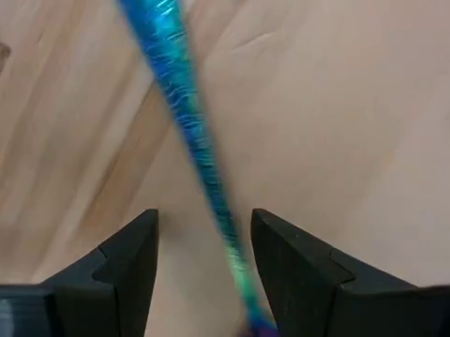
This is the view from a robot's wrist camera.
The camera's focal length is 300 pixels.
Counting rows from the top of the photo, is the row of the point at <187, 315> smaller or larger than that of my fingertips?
larger
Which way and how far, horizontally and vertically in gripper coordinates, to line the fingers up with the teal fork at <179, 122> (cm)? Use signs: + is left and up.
[1.1, 3.4]
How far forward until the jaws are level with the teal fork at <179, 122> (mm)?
13
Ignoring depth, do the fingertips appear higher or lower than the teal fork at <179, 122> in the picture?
lower
